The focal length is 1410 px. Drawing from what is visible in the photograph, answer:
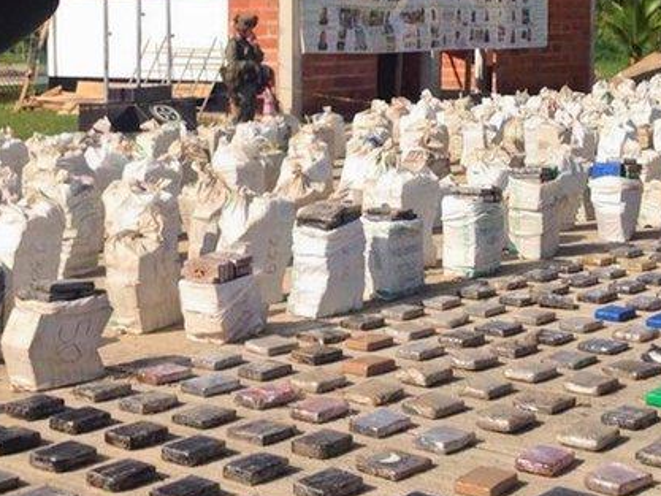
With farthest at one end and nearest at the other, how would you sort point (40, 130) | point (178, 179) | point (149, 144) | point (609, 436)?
point (40, 130)
point (149, 144)
point (178, 179)
point (609, 436)

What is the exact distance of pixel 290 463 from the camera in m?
5.04

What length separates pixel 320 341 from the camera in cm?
666

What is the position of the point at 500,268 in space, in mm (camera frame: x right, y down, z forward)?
(1026, 125, 8676)

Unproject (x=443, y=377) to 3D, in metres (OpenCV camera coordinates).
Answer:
(0.49, 0.57, 6.19)

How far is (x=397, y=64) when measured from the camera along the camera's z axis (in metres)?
20.8

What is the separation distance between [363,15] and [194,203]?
36.9ft

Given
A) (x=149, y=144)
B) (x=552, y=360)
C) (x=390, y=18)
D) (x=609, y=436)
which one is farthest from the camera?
(x=390, y=18)

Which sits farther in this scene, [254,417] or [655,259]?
[655,259]

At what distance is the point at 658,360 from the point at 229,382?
198cm

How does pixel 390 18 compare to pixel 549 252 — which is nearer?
pixel 549 252

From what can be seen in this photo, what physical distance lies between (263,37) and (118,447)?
13.3 metres

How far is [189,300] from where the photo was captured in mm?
6738

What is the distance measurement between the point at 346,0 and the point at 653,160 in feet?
26.1

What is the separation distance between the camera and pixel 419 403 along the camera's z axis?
5.75m

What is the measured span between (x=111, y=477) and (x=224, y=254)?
2.34 m

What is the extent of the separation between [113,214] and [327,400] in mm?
2435

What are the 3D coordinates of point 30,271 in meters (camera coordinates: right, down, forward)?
(-1.54, 0.12, 7.14)

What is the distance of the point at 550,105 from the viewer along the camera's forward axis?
14.9 m

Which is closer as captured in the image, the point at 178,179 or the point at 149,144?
the point at 178,179

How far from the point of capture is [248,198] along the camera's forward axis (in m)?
7.65

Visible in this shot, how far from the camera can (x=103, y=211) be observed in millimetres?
8451

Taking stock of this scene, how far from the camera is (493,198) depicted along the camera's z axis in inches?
336
